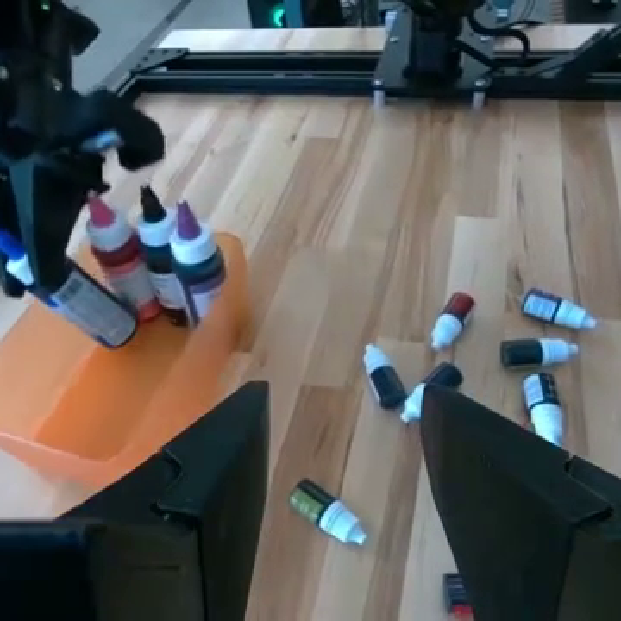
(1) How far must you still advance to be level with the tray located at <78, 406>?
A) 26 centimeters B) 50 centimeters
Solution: A
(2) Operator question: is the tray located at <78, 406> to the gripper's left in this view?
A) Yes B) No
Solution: A
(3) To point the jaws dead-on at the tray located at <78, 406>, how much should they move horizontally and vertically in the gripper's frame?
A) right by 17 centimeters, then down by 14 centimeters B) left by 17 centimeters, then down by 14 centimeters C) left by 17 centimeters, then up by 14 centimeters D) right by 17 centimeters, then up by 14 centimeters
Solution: B
